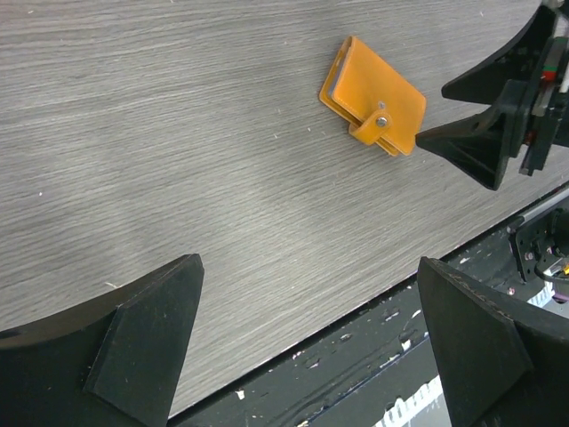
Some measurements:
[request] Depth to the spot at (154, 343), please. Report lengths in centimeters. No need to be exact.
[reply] Around 11 centimeters.
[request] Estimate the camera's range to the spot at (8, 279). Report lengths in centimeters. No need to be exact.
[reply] 25 centimeters.
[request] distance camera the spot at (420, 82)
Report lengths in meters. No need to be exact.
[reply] Roughly 0.41 meters from the viewpoint.
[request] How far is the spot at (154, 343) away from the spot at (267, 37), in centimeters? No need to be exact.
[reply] Somewhere around 29 centimeters.
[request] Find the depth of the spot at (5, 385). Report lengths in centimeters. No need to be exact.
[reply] Its depth is about 6 centimeters.
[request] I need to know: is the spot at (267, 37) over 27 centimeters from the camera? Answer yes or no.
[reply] yes
